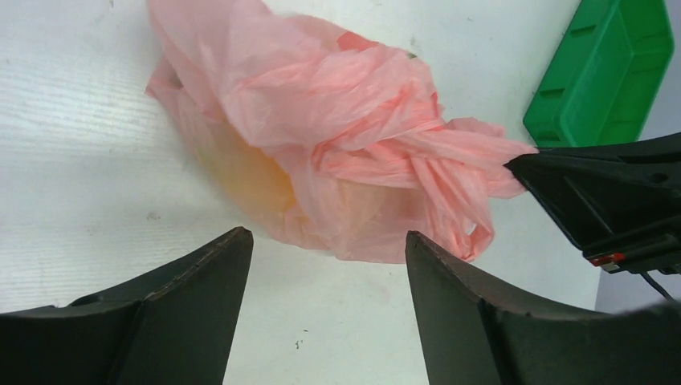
which way to nudge the arm for the plastic bag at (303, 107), left or right
Left.
After a 100 mm push forward along its pointing axis, is the end effector still shy of the plastic bag? Return a boolean.
False
